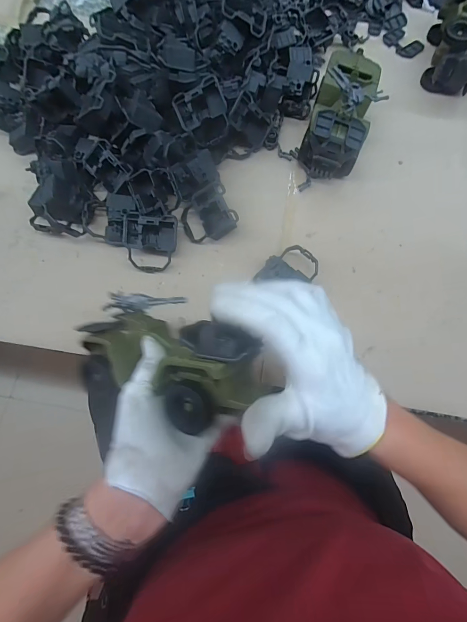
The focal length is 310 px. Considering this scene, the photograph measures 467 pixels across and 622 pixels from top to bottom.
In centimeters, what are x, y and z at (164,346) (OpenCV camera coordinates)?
(-6.4, 3.3, 29.4)

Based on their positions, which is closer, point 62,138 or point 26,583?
point 26,583

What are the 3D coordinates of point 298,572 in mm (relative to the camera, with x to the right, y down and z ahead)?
(45, 181, 216)

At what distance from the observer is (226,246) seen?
17.26 inches

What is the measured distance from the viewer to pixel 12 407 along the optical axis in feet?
3.642

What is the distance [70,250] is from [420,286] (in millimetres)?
487

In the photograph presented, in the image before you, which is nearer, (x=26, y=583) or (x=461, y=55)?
(x=26, y=583)

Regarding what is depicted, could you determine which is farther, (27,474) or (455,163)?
(27,474)

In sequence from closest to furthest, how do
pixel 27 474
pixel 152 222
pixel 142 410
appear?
1. pixel 142 410
2. pixel 152 222
3. pixel 27 474

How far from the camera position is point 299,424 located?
8.05 inches

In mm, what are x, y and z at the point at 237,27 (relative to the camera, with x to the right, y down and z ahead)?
(7, -417, 458)

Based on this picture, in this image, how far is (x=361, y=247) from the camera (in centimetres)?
43.0

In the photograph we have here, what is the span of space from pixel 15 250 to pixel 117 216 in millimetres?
160

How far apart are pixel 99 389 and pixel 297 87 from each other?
49.5 cm

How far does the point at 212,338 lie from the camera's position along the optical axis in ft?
0.782

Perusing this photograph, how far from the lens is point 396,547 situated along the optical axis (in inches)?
8.99

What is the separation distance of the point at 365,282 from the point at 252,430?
304 millimetres

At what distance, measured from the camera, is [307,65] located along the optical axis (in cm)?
47.4

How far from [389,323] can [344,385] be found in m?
0.219

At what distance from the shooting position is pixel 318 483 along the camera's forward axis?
401 millimetres

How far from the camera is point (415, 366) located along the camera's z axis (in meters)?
0.377

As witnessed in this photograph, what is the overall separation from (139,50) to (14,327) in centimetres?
42.1

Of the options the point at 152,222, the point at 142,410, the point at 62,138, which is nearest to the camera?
the point at 142,410
